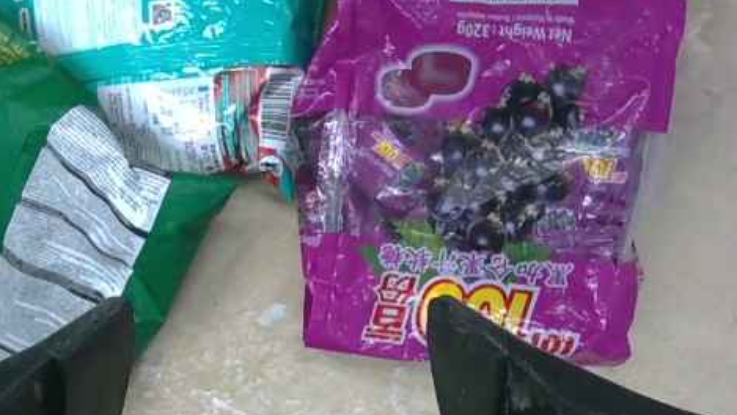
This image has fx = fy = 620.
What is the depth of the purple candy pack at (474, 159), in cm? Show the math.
Actual size ≈ 13.7 cm
Endpoints: (293, 129), (645, 189)
Apparent size = √((645 − 293)² + (189 − 129)²) = 357 px
Distance from the camera = focal length × actual size ÷ apparent size = 620 × 13.7 ÷ 357 = 23.8 cm
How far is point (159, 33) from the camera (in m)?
0.27
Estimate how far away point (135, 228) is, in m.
0.25
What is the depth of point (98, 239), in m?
0.27
